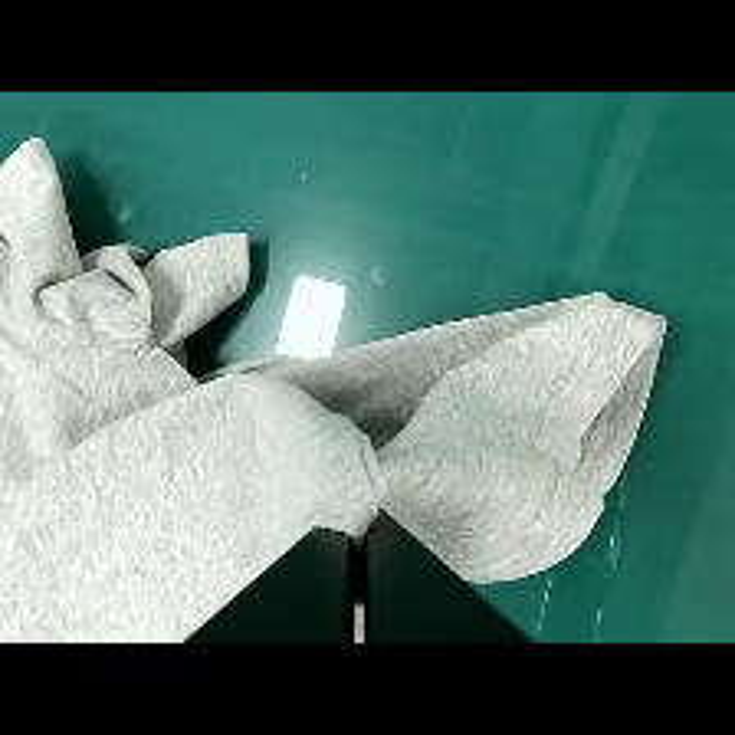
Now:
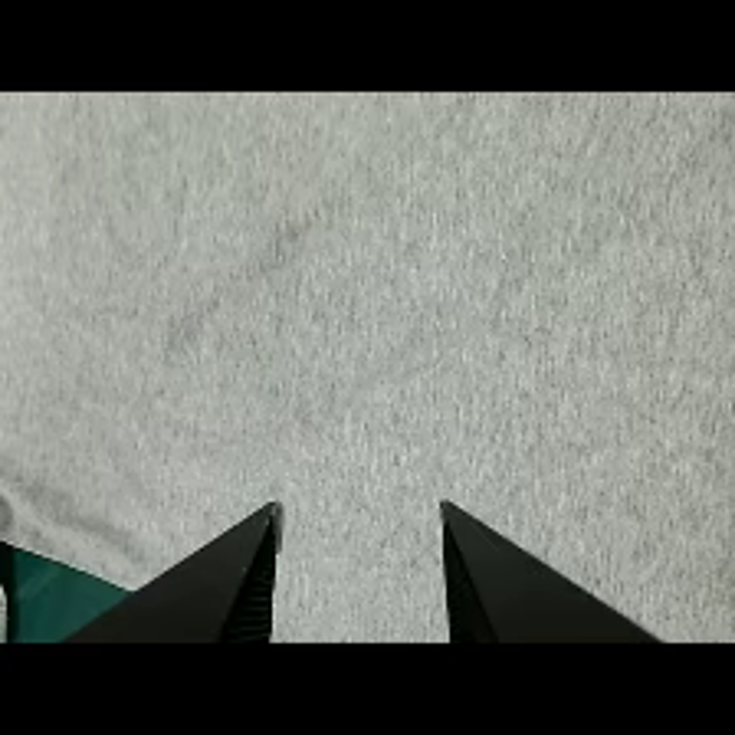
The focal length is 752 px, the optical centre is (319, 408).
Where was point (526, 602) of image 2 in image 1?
on the gripper
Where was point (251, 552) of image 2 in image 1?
on the gripper
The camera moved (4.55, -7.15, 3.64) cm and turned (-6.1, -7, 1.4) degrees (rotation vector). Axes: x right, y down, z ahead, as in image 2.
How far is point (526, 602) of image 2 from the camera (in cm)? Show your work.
Same point in image 1: it moves with the camera, so can't triangulate
Depth by eye ≈ 11.5 cm
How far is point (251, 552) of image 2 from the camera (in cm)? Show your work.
Same point in image 1: it moves with the camera, so can't triangulate
Depth by eye ≈ 14.0 cm
